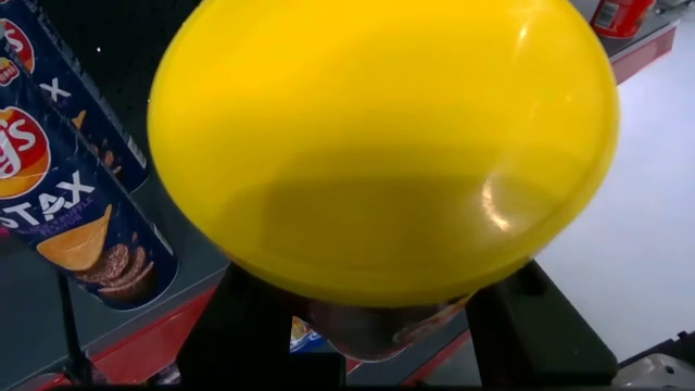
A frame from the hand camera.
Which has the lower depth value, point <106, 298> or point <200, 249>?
Point <106, 298>
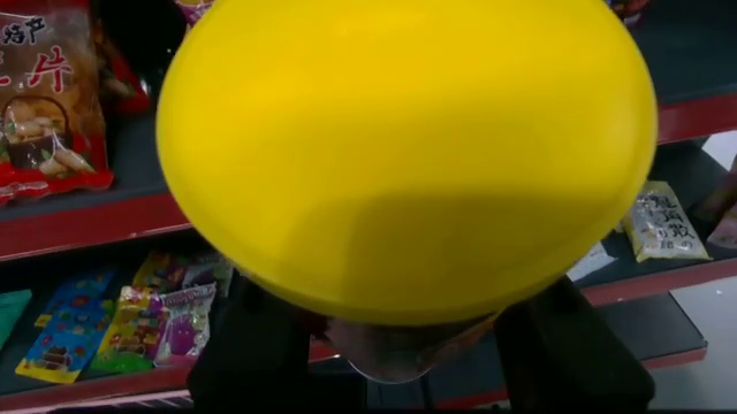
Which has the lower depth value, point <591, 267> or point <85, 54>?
Point <85, 54>
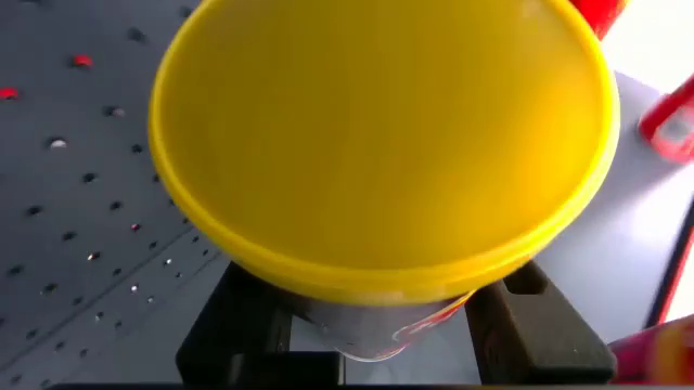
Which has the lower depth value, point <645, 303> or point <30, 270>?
Point <30, 270>
